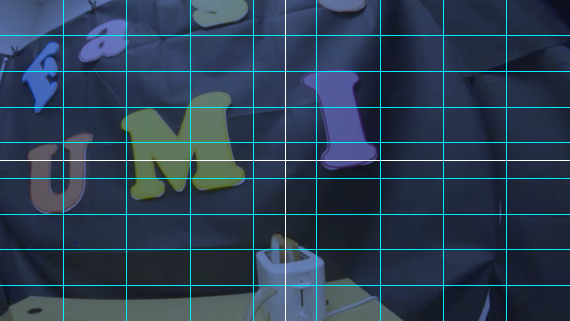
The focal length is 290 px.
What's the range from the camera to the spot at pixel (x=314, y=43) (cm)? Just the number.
84.3
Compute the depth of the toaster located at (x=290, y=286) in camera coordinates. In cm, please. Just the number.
52.6
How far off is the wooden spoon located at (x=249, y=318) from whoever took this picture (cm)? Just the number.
36.7
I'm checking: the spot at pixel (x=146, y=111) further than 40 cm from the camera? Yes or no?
yes
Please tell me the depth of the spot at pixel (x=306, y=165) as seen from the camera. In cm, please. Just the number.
78.0
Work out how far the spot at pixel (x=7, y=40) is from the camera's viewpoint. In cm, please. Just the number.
94.4
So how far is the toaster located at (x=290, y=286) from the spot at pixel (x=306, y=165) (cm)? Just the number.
36.9
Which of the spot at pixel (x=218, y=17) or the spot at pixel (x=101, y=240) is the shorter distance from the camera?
spot at pixel (x=101, y=240)
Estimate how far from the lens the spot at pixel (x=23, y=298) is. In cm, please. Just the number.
65.0
